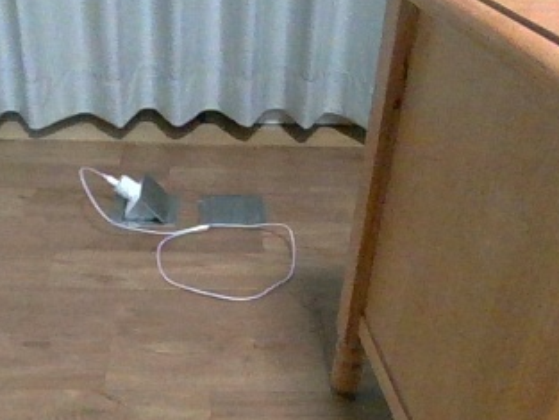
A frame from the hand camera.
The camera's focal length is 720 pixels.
depth at pixel (88,126) (m):
1.7
depth excess of pixel (174,83) over pixel (125,235) (m):
0.3
distance from pixel (359,279) to pixel (531,272) (m):
0.4
